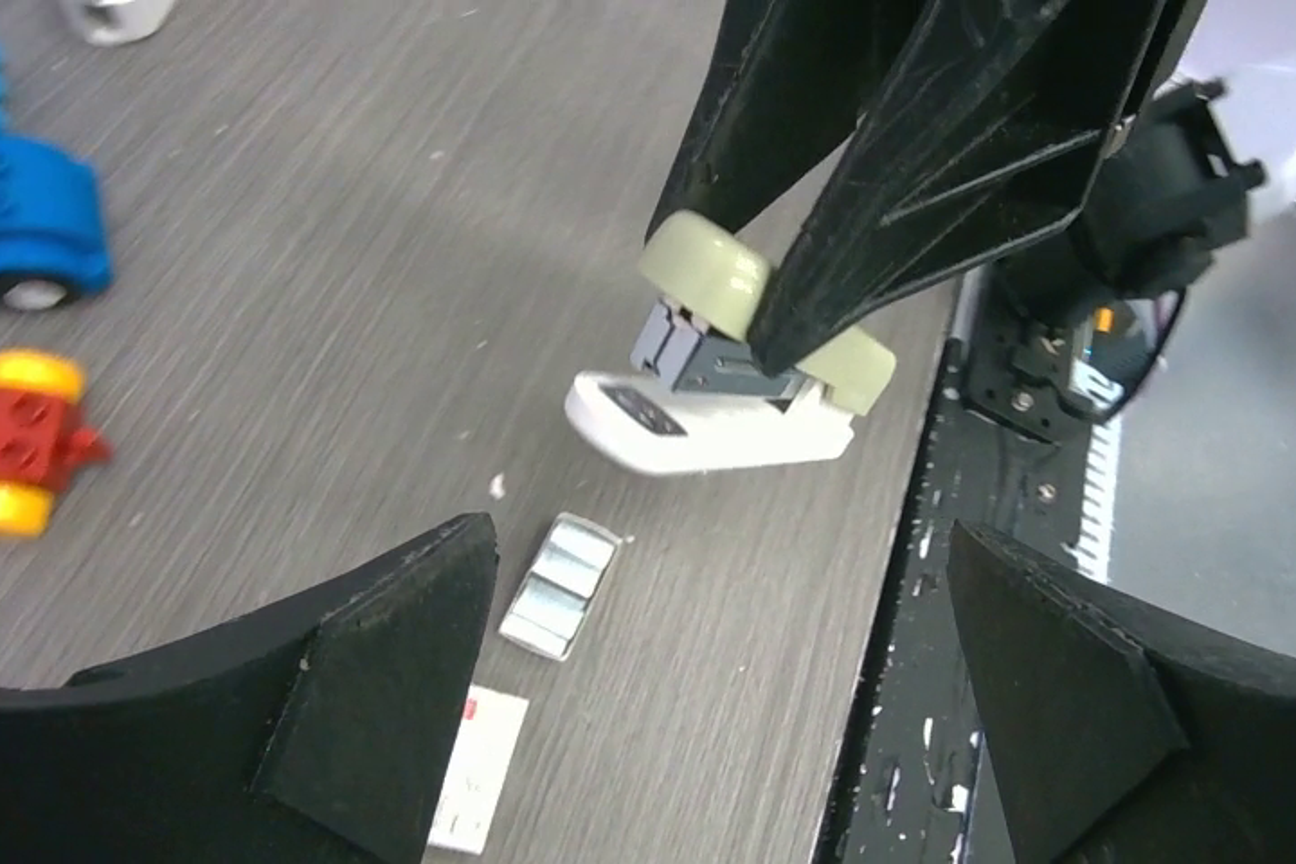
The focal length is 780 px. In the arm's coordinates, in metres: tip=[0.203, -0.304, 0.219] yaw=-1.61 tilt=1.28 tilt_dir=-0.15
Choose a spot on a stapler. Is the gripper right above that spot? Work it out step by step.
Stapler: pixel (728, 387)
Where the gripper would land: (565, 649)
Offset right in the image ≈ 0.006 m
Offset up in the image ≈ 0.034 m
Image right, in the arm's axes = (cos(yaw), sin(yaw)) = (cos(-1.61), sin(-1.61)) = (-0.039, -0.999)
Image up, in the arm's axes = (-sin(yaw), cos(yaw)) = (0.999, -0.039)
Move = offset right · image right + offset up · image up = 0.006 · (-0.039, -0.999) + 0.034 · (0.999, -0.039) = (0.034, -0.007) m
Goal = tip + move = (0.203, -0.304) + (0.034, -0.007) = (0.237, -0.311) m
Distance to move = √(0.034² + (-0.007)²) = 0.035 m
Lined up (within 0.02 m)? 0.035 ≥ 0.02, so no
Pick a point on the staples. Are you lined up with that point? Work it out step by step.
Staples: pixel (560, 585)
Where the gripper would land: (565, 649)
Offset right in the image ≈ -0.004 m
Offset up in the image ≈ 0.025 m
Image right, in the arm's axes = (cos(yaw), sin(yaw)) = (cos(-1.61), sin(-1.61)) = (-0.039, -0.999)
Image up, in the arm's axes = (-sin(yaw), cos(yaw)) = (0.999, -0.039)
Move = offset right · image right + offset up · image up = -0.004 · (-0.039, -0.999) + 0.025 · (0.999, -0.039) = (0.025, 0.003) m
Goal = tip + move = (0.203, -0.304) + (0.025, 0.003) = (0.228, -0.301) m
Distance to move = √(0.025² + 0.003²) = 0.025 m
Lined up (within 0.02 m)? 0.025 ≥ 0.02, so no
